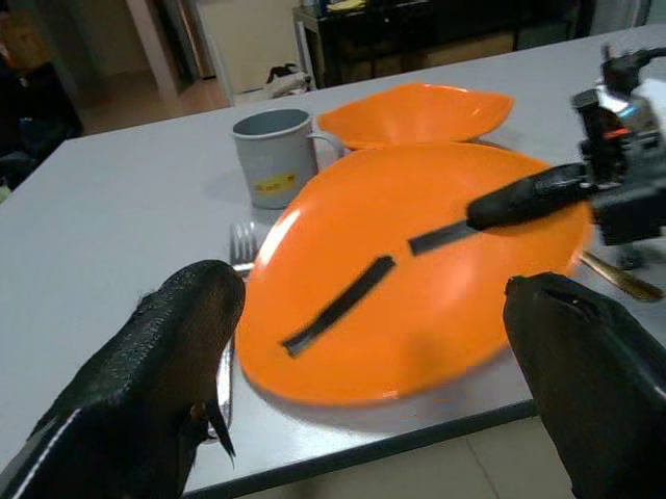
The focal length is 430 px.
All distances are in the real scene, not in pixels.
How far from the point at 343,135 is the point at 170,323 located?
0.41m

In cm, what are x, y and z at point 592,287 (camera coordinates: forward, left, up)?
(26.4, -15.9, -2.4)

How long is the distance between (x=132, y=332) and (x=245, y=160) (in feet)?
1.10

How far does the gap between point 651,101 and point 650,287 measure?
11.1cm

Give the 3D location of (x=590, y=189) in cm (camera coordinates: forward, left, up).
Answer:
(22.5, -13.5, 3.1)

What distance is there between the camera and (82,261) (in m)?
0.40

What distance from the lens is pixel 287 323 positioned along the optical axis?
261 mm

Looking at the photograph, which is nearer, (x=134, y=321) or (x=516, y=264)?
(x=134, y=321)

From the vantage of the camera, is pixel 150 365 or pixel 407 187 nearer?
pixel 150 365

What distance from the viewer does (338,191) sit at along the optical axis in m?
0.34

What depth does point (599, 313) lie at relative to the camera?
0.230ft

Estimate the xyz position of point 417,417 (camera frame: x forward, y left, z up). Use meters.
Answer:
(0.214, -0.040, -0.085)

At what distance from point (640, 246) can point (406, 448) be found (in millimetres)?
213

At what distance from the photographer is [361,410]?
0.730ft

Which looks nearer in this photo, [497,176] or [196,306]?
[196,306]

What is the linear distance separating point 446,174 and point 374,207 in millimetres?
58

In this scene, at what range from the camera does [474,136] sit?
0.43 metres

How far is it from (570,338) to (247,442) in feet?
0.63

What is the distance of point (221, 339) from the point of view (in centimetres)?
8.7

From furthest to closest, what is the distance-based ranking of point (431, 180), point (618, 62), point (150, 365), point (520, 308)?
point (431, 180) > point (618, 62) > point (520, 308) > point (150, 365)

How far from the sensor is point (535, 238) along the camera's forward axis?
0.801ft

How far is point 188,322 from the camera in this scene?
7.0cm

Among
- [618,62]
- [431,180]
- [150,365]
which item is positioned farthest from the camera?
[431,180]
